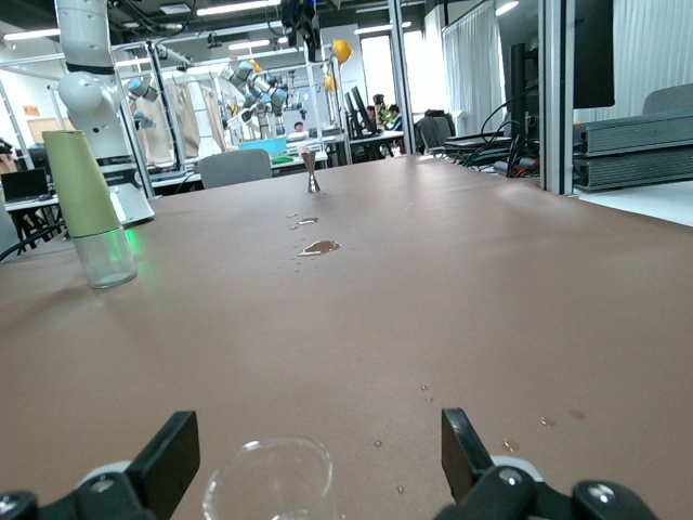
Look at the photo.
Of point (504, 288) and point (645, 224), the one with the larger depth is point (645, 224).
Of point (509, 485) and point (548, 72), the one nearer the lens is point (509, 485).
Between point (275, 404) and point (452, 312), the one that comes first in depth is point (275, 404).
